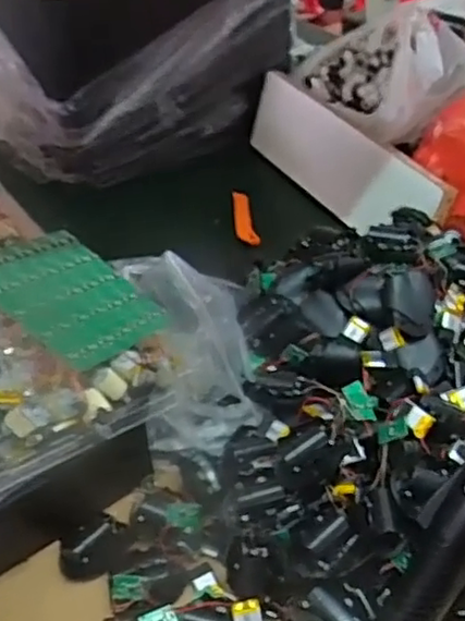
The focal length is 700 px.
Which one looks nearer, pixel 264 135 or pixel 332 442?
pixel 332 442

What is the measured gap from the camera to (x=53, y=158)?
3.474ft

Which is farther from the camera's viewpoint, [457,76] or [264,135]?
[264,135]

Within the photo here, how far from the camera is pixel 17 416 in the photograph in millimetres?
498

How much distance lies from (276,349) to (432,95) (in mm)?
481

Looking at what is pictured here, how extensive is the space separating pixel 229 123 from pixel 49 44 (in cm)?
28.7

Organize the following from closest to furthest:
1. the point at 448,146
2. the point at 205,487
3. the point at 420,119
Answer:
1. the point at 205,487
2. the point at 448,146
3. the point at 420,119

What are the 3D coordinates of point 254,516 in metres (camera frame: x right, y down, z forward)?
(0.017, 0.159, 0.529)

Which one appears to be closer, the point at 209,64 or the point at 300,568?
the point at 300,568

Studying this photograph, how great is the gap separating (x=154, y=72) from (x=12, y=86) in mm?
214

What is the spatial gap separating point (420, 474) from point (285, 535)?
111mm

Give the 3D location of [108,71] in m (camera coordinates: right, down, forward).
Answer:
(-0.159, -0.309, 0.976)

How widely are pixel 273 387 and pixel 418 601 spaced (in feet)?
0.830

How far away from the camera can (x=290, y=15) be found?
106.4 centimetres

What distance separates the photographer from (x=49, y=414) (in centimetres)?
49.4

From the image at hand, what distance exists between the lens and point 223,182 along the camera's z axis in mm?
1077

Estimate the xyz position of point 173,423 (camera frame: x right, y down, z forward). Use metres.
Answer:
(-0.051, 0.099, 0.616)

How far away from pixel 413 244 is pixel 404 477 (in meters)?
0.261

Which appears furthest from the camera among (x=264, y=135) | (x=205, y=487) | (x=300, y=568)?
(x=264, y=135)

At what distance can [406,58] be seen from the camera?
0.877 meters

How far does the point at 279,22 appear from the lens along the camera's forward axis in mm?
1057

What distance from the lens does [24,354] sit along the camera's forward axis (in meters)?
0.514

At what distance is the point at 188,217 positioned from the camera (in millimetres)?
1009
